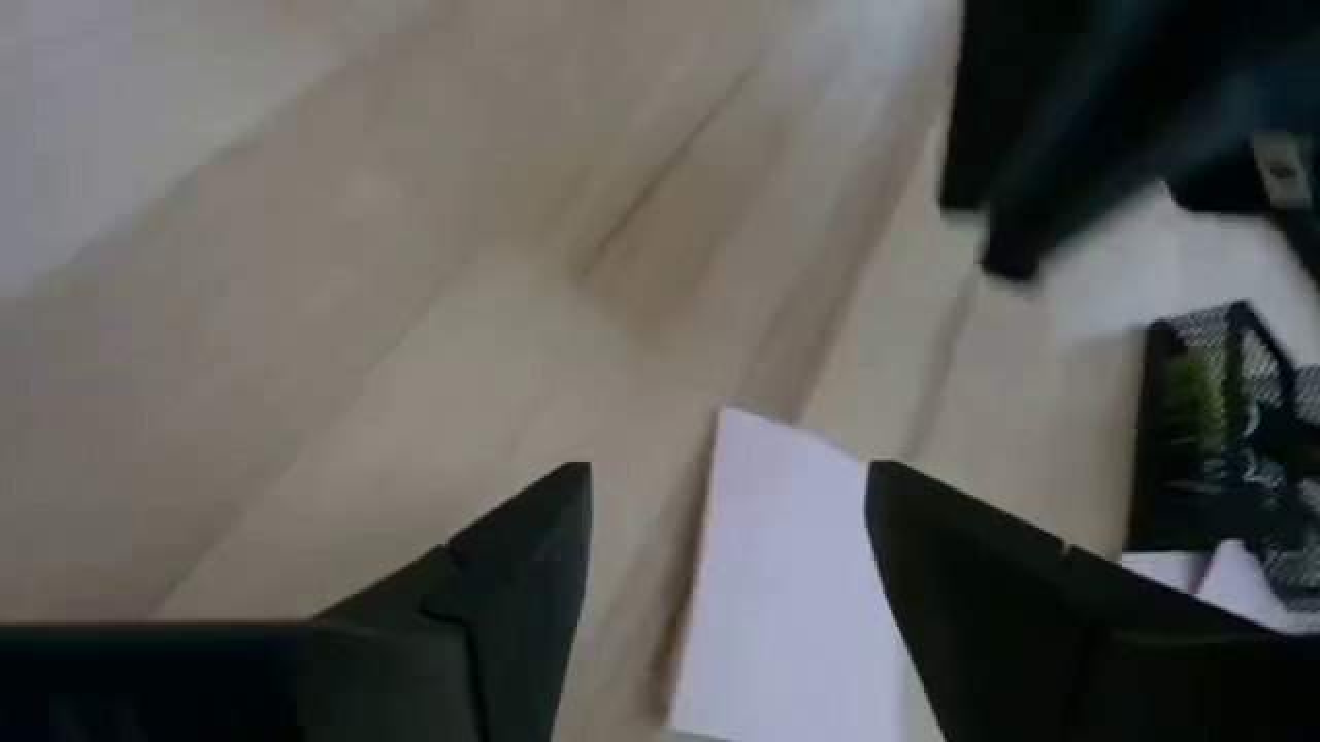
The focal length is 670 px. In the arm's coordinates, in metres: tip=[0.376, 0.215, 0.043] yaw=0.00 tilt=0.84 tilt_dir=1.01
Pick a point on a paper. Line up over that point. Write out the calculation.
Paper: pixel (774, 578)
Spot straight below the gripper: (591, 518)
Error right in the picture ≈ 0.054 m
Error up in the picture ≈ -0.012 m
Picture right, in the arm's axes = (cos(yaw), sin(yaw)) = (cos(0.00), sin(0.00)) = (1.000, 0.000)
Picture up, in the arm's axes = (-sin(yaw), cos(yaw)) = (0.000, 1.000)
Move = error right × picture right + error up × picture up = 0.054 × (1.000, 0.000) + (-0.012) × (0.000, 1.000) = (0.054, -0.012) m
Target = tip + move = (0.376, 0.215) + (0.054, -0.012) = (0.430, 0.203) m
Length of the move = √(0.054² + (-0.012)²) = 0.055 m
Lined up before the move (within 0.02 m)? 0.055 ≥ 0.02, so no
